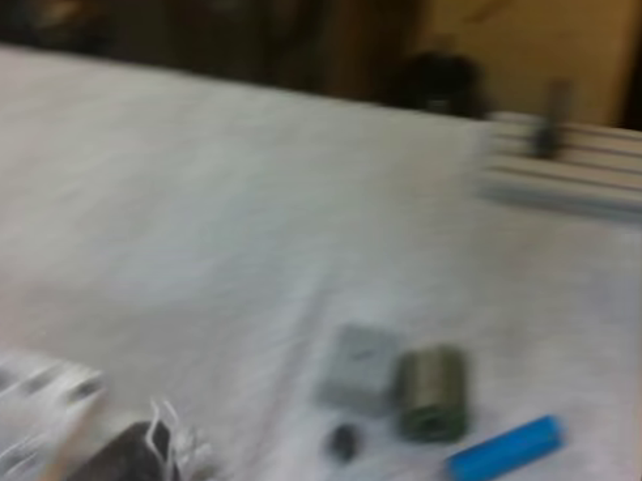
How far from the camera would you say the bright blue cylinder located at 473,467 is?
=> That's 39.5 cm.
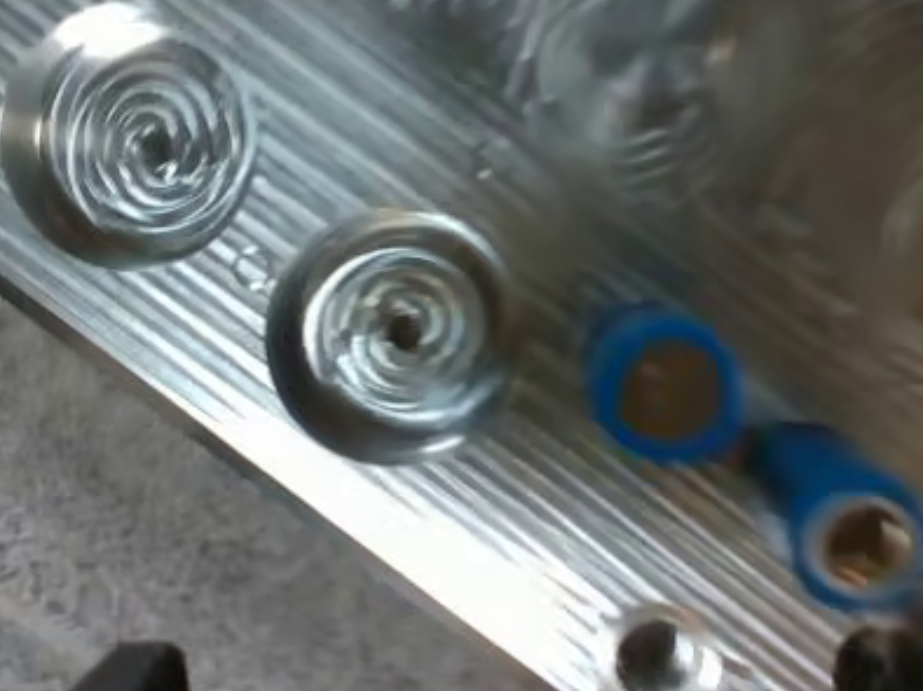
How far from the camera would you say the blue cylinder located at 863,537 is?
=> That's 20.9 cm.
